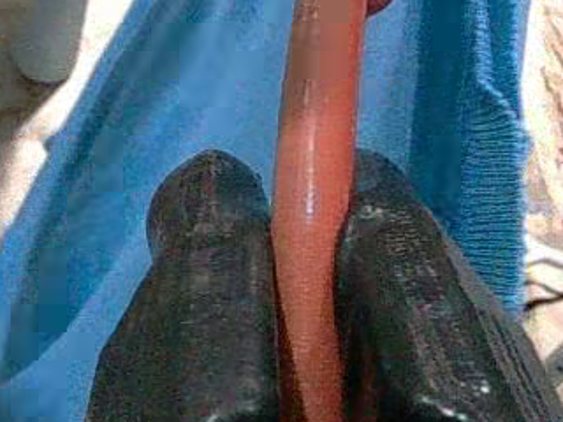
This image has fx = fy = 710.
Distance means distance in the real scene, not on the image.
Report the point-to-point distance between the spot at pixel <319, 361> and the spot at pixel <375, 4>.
approximately 0.056 metres
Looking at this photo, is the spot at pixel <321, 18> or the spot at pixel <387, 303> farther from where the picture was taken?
the spot at pixel <321, 18>
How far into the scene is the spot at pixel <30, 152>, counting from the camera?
approximately 0.878 metres
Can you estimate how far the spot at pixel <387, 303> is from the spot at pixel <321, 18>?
approximately 0.040 metres
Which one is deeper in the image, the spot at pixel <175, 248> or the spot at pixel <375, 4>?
the spot at pixel <375, 4>
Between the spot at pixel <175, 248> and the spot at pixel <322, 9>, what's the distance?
approximately 0.038 metres
